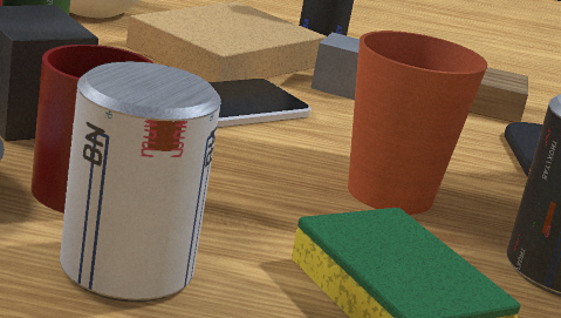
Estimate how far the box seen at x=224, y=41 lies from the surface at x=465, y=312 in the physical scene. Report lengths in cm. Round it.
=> 42
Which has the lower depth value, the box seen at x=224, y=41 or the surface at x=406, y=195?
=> surface at x=406, y=195
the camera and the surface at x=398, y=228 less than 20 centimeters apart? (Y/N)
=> N.
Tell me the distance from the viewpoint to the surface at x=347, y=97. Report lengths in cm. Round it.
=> 90
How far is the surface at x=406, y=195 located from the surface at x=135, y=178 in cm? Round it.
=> 24
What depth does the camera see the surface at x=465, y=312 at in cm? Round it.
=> 53
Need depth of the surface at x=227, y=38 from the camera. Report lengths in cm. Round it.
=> 90
